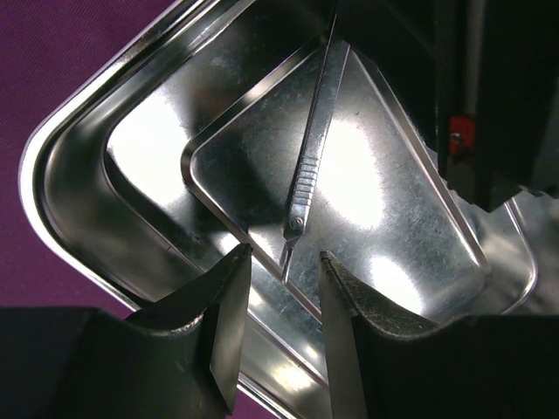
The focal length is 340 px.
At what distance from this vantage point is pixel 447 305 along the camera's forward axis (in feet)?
0.650

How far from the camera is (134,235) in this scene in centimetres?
14.0

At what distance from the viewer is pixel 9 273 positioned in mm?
147

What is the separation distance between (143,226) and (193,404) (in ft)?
0.307

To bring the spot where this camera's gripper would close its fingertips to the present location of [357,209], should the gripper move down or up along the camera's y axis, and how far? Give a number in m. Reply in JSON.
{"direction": "up", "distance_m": 0.020}

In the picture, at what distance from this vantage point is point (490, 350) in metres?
0.032

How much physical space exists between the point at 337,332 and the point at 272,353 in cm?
10.9

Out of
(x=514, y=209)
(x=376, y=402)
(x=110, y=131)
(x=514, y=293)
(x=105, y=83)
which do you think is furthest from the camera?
(x=514, y=293)

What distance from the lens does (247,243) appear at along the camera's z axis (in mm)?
160

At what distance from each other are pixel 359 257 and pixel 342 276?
0.225 ft

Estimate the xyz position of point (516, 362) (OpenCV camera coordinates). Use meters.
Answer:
(0.022, 0.014, 0.032)

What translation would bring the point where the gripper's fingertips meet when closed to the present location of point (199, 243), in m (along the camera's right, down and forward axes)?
(-0.038, -0.004, 0.007)

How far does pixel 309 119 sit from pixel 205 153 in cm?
4.6

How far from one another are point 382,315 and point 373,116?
3.84 inches

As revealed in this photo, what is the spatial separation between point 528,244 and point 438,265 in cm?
5.5

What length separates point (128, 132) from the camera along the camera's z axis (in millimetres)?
133

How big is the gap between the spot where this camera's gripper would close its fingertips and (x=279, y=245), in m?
0.015

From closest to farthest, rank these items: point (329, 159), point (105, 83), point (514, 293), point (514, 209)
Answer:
point (105, 83)
point (329, 159)
point (514, 209)
point (514, 293)

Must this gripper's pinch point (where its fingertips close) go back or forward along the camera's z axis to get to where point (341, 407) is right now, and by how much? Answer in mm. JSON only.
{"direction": "back", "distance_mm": 63}

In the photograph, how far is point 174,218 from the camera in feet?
0.491

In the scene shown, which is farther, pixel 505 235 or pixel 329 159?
pixel 505 235

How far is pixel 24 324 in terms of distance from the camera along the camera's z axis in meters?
0.033

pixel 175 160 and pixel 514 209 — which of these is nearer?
pixel 175 160

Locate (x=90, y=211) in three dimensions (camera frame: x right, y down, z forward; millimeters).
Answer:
(-71, 0, 123)

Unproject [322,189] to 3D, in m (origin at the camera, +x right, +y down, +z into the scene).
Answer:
(0.017, -0.010, 0.156)

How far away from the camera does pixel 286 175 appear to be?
0.498ft
